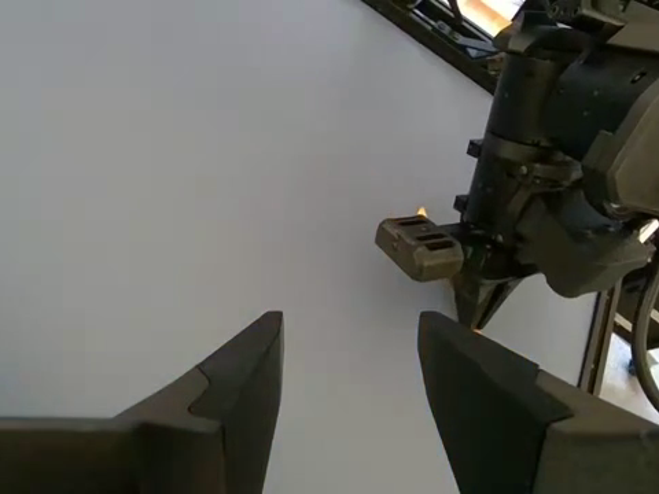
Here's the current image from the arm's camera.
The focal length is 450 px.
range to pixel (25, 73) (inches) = 13
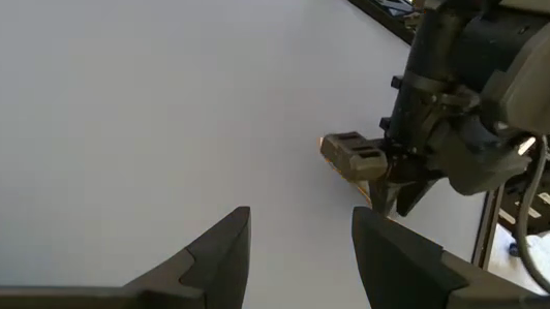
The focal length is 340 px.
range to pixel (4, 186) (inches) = 10
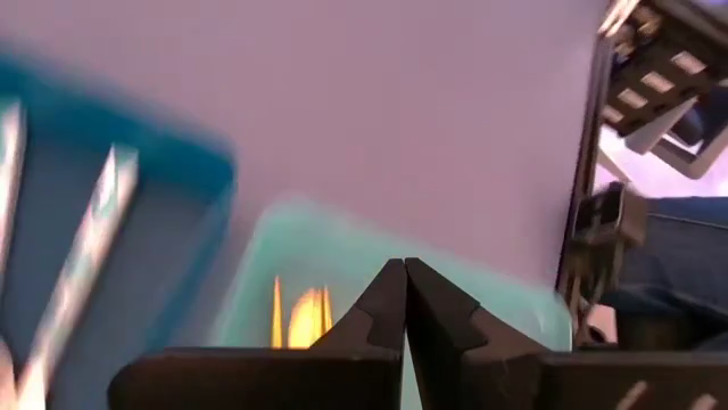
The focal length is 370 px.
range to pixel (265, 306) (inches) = 9
